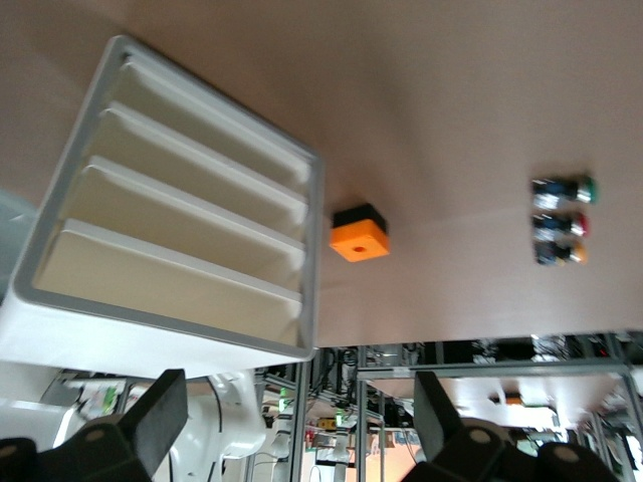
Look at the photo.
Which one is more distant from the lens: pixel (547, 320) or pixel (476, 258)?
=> Pixel (547, 320).
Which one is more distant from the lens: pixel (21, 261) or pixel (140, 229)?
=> Pixel (140, 229).
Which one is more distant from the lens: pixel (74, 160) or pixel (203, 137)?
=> Pixel (203, 137).
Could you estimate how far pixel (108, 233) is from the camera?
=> 0.334 m.
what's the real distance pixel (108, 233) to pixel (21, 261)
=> 0.066 m.
